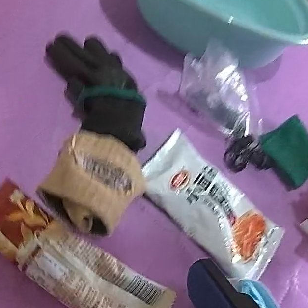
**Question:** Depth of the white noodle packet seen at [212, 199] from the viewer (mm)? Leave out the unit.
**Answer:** 246

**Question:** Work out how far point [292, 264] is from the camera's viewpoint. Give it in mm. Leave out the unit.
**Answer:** 263

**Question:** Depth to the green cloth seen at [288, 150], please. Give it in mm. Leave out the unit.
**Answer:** 310

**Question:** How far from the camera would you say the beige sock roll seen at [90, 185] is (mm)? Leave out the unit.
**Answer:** 199

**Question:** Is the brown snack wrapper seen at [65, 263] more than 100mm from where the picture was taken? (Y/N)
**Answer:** Y

